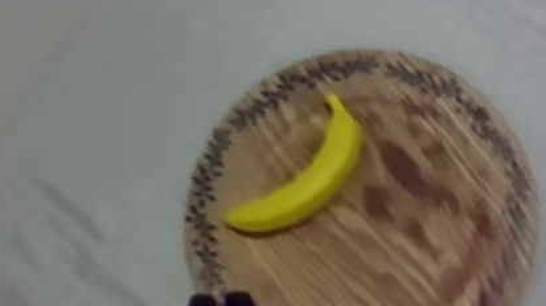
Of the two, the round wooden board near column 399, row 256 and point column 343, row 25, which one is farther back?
Point column 343, row 25

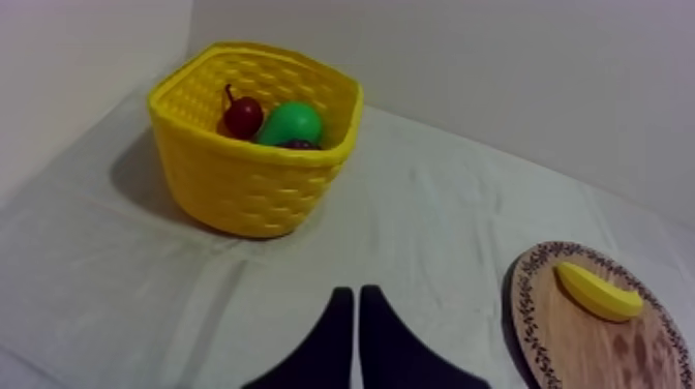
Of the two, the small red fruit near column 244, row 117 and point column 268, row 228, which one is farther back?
The small red fruit near column 244, row 117

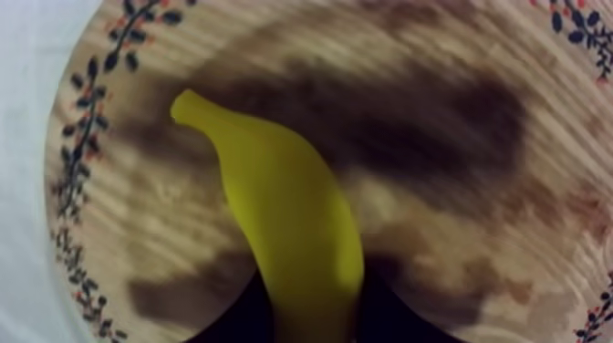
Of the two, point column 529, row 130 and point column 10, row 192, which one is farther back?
Point column 10, row 192

